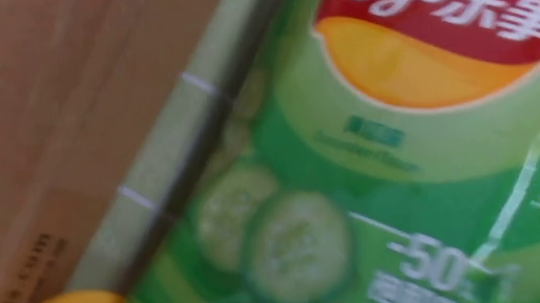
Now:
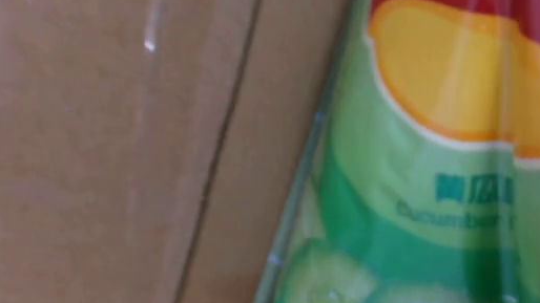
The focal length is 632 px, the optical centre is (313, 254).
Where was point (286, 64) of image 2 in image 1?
[174, 21]
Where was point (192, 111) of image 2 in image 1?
[99, 34]
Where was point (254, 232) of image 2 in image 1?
[115, 160]
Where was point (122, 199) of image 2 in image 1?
[26, 93]
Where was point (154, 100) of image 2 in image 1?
[75, 14]
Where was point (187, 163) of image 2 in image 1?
[83, 78]
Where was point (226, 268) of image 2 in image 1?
[86, 186]
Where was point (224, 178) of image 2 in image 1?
[106, 102]
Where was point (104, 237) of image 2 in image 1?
[2, 123]
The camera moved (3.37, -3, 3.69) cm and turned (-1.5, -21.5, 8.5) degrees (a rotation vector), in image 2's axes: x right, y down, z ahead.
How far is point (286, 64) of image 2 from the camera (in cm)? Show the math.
Same point in image 1: (174, 21)
Lens distortion: small
Without the rotation = (174, 21) rotated by (1.5, 21.5, -8.5) degrees = (379, 12)
Parallax in x = 379 − 286 = 93 px
Pixels from centre = 379 − 313 = 66 px
Depth = (focal length × move right − pixels from centre × move ahead) / parallax = (632 × 3.37 − 66 × 3.69) / 93 = (2129.84 − 243.54) / 93 = 1886.3 / 93 = 20.3 cm
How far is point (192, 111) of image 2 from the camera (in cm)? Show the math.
Same point in image 1: (99, 34)
Lens distortion: small
Without the rotation = (99, 34) rotated by (1.5, 21.5, -8.5) degrees = (313, 44)
Parallax in x = 313 − 192 = 121 px
Pixels from centre = 313 − 313 = 0 px
Depth = (focal length × move right − pixels from centre × move ahead) / parallax = (632 × 3.37 − 0 × 3.69) / 121 = (2129.84 − 0) / 121 = 2129.84 / 121 = 17.6 cm
